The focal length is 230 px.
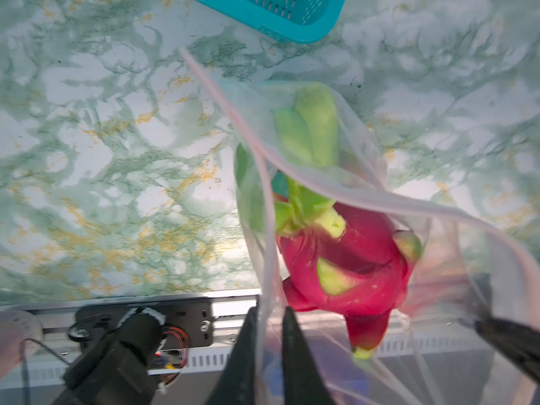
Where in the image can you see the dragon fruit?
(345, 259)

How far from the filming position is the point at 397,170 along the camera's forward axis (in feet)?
1.104

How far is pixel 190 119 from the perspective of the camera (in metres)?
0.303

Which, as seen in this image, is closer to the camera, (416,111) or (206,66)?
(206,66)

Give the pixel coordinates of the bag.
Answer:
(369, 196)

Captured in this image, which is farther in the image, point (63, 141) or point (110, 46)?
point (63, 141)

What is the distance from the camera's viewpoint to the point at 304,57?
11.66 inches

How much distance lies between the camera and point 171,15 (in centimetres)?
27.5

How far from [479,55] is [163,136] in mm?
451

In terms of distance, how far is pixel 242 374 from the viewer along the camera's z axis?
6.4cm

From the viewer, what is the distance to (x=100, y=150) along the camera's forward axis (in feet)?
0.996

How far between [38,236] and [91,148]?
146mm

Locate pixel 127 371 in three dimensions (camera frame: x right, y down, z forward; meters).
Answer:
(-0.168, 0.184, 0.272)

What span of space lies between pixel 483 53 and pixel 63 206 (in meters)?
0.623

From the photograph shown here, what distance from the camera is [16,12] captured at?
264 millimetres

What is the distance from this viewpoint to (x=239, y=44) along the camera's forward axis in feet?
0.944

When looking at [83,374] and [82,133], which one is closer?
[83,374]

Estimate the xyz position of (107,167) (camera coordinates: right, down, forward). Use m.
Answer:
(-0.226, -0.046, 0.309)

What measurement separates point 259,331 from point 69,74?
383 mm
